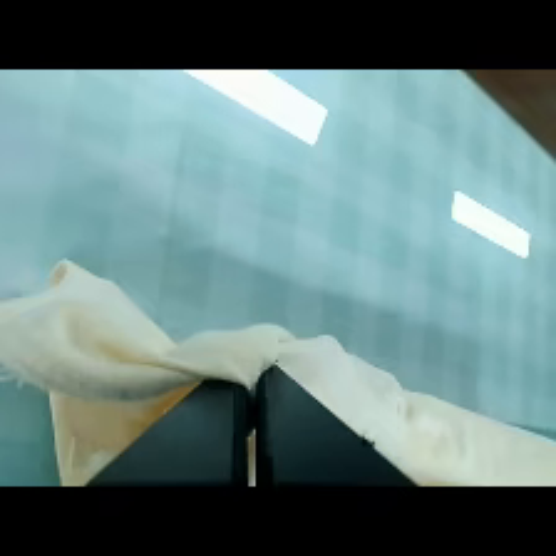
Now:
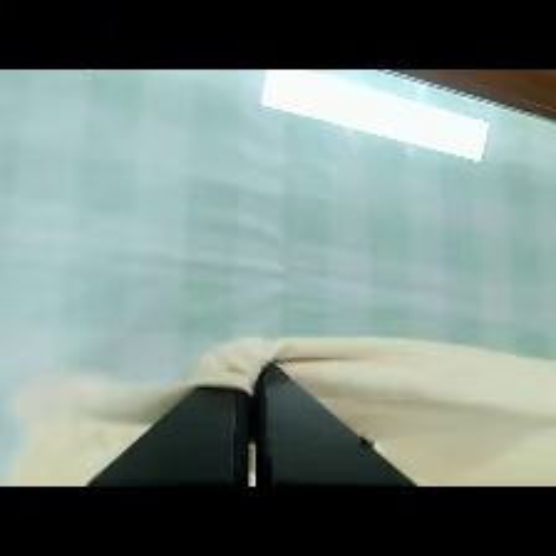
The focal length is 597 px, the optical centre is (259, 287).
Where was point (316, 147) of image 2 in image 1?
out of view
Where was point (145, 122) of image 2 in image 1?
out of view
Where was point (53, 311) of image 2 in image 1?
out of view
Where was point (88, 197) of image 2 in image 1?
out of view
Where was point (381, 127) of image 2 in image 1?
out of view
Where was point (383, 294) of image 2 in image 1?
[274, 146]
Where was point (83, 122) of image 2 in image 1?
out of view
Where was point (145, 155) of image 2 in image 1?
out of view
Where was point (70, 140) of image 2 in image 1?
out of view
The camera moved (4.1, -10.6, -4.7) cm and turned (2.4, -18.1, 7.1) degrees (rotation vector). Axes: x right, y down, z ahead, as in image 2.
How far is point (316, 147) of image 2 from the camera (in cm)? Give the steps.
Same point in image 1: out of view, so can't triangulate
Estimated depth ~ 49.4 cm
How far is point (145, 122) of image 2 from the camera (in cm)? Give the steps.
Same point in image 1: out of view, so can't triangulate
Estimated depth ~ 43.7 cm
